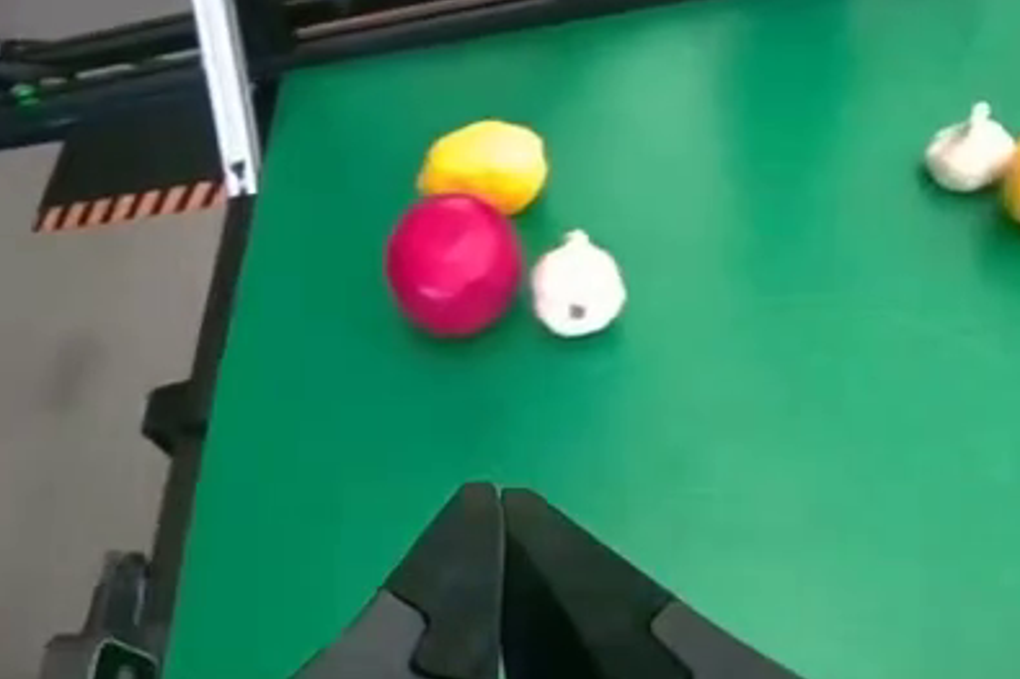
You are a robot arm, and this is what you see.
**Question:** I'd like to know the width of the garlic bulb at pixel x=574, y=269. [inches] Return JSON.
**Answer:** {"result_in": 1.7}

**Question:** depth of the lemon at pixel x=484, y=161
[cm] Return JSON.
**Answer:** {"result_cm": 43.6}

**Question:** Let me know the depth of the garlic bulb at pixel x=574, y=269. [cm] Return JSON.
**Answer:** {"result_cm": 38.9}

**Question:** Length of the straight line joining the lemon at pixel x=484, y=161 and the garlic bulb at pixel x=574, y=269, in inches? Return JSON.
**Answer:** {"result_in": 3.4}

